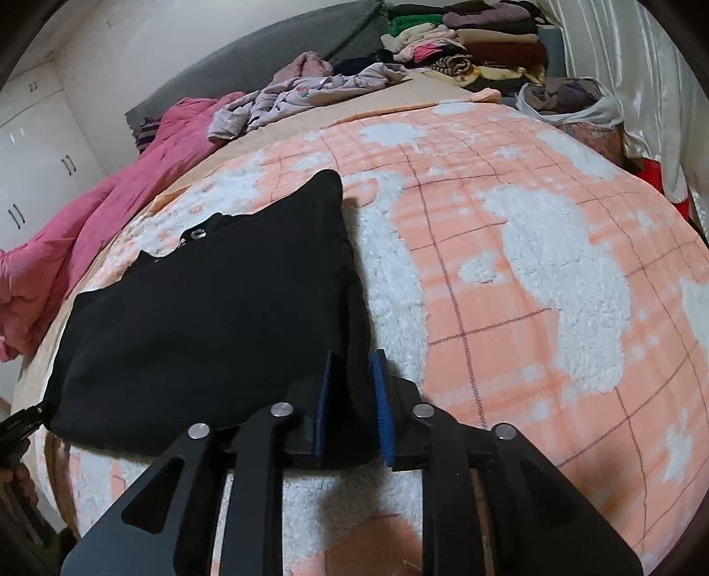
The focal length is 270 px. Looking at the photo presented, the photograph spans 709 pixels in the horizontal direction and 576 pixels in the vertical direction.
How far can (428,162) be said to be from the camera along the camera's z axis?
0.261 metres

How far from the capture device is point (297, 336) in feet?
0.450

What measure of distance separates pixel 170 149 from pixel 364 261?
3.352ft

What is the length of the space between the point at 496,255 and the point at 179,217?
17.40 inches

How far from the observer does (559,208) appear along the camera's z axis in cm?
16.4

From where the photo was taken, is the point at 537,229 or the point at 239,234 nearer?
the point at 537,229

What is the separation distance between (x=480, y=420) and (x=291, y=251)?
15.0 cm

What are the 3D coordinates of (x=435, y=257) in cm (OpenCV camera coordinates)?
(5.2, -2.1, 16.6)

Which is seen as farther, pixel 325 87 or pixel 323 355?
pixel 325 87

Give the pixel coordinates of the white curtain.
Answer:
(621, 53)

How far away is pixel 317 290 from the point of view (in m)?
0.151

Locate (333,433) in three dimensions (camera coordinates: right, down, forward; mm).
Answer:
(-8, 55, 95)

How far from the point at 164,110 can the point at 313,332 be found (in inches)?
91.45

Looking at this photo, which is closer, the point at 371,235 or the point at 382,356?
the point at 382,356

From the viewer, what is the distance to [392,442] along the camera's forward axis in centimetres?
6.7

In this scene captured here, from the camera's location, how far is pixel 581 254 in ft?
0.436

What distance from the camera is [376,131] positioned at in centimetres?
38.2

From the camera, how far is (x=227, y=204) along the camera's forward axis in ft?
1.114
